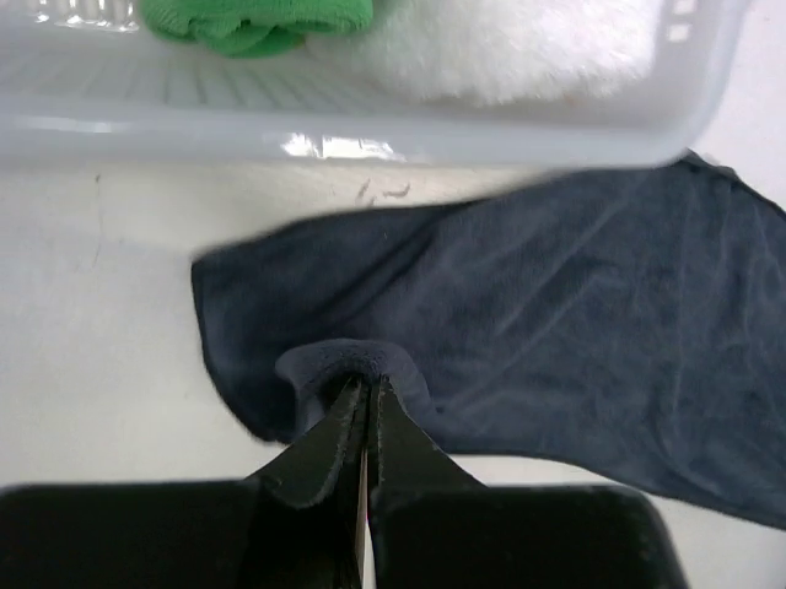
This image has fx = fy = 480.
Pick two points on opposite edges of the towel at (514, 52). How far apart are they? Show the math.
Physical span ≈ 13.5 cm
Endpoints: (312, 52), (655, 52)
Span in the image = 655 − 312 = 343 px
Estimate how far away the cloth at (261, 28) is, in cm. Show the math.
Physical span ≈ 7.4 cm
Endpoints: (149, 28), (364, 28)
Span in the image = 364 − 149 = 215 px
Distance = focal length × physical span / span in the image = 480 × 7.4 / 215 = 16.5 cm
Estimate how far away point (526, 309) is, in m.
0.310
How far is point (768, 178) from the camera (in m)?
0.391
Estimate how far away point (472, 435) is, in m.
0.331
